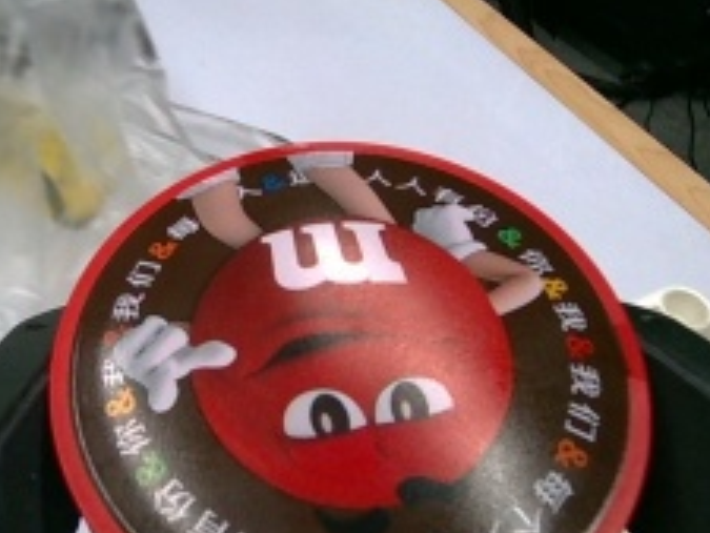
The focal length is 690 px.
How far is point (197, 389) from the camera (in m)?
0.062
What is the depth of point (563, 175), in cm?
39.9
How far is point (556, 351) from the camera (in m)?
0.066
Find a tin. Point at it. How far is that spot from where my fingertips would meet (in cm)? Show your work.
Where the fingertips would meet: pixel (333, 332), depth: about 11.2 cm
Tin: pixel (348, 443), depth: about 5.9 cm
Forward = object depth - fingertip depth = 5.9 - 11.2 = -5.3 cm
Right of the fingertips: about -0.3 cm
Down from the fingertips: about 0.6 cm
Straight-line distance = sqrt(forward^2 + right^2 + down^2) = sqrt((-5.3)^2 + (-0.3)^2 + 0.6^2) = 5.3 cm
